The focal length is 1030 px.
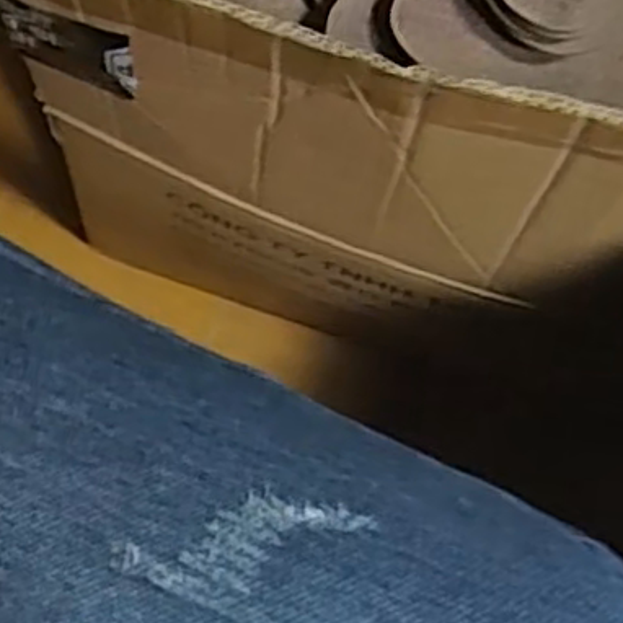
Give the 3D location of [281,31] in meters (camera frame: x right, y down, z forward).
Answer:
(-0.012, -0.110, 0.395)

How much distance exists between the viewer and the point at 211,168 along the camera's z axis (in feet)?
1.787

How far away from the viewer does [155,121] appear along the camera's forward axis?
0.517 meters

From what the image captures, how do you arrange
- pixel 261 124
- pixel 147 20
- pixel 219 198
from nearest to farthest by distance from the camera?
pixel 147 20 < pixel 261 124 < pixel 219 198

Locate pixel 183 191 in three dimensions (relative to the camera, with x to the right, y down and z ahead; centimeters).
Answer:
(-7.5, -7.0, 59.2)

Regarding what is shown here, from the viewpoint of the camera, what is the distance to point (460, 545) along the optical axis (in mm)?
290

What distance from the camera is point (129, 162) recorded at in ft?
1.926

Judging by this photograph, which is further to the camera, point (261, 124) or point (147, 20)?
point (261, 124)

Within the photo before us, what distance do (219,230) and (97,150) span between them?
8.9 cm

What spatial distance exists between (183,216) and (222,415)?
0.338m

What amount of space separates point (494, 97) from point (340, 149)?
3.78 inches

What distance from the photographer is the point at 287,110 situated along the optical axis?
45.3 centimetres

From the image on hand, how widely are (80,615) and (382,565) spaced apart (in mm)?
80

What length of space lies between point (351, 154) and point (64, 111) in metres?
0.186

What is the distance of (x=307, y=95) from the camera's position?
0.435 m

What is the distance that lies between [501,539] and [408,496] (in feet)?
0.089

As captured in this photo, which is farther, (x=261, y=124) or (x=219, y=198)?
(x=219, y=198)

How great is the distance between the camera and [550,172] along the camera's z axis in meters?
0.435

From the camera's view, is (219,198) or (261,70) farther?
(219,198)

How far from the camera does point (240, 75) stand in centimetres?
44.1

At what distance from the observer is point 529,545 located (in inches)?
11.81

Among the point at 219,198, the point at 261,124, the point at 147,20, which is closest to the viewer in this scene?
the point at 147,20

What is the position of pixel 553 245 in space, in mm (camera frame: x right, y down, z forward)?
(111, -32, 486)
